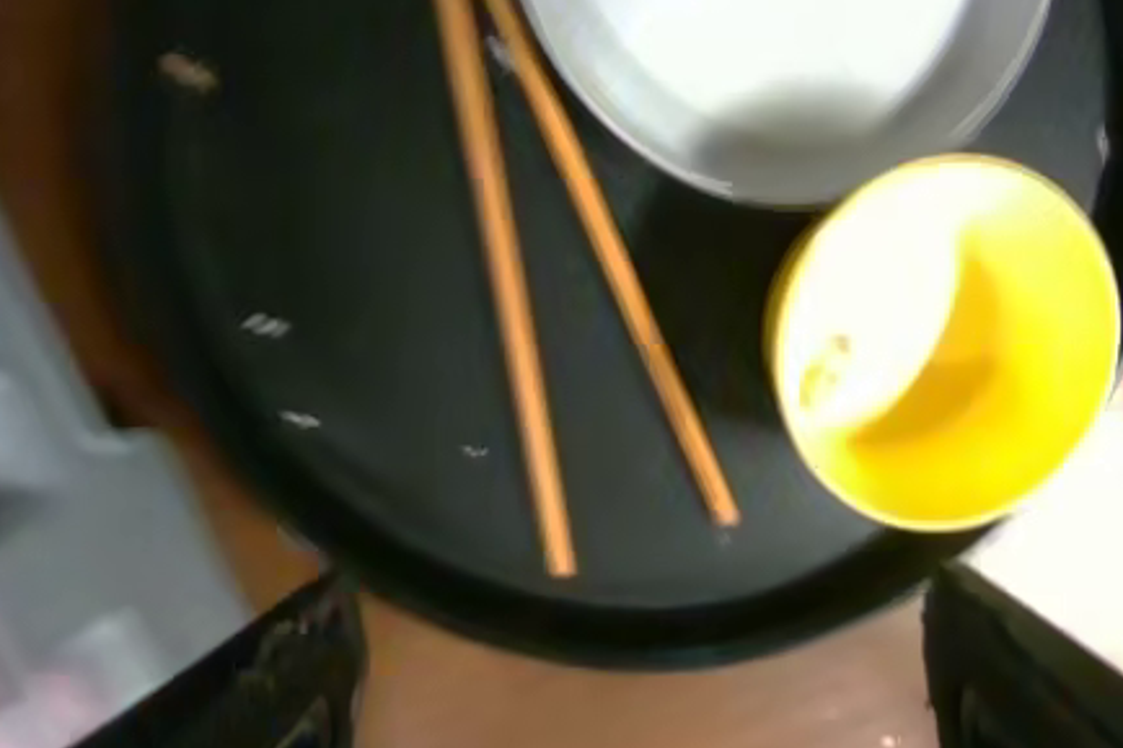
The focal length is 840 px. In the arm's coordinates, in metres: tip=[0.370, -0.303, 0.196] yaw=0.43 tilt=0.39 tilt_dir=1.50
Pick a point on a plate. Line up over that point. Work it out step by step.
Plate: pixel (780, 3)
Where the gripper would land: (535, 343)
Error right in the image ≈ 0.083 m
Error up in the image ≈ 0.117 m
Image right, in the arm's axes = (cos(yaw), sin(yaw)) = (cos(0.43), sin(0.43)) = (0.909, 0.417)
Image up, in the arm's axes = (-sin(yaw), cos(yaw)) = (-0.417, 0.909)
Move = error right · image right + error up · image up = 0.083 · (0.909, 0.417) + 0.117 · (-0.417, 0.909) = (0.027, 0.141) m
New position = tip + move = (0.370, -0.303) + (0.027, 0.141) = (0.397, -0.162) m
Distance to move = √(0.027² + 0.141²) = 0.144 m
Lined up to begin with (within 0.02 m)? 0.144 ≥ 0.02, so no
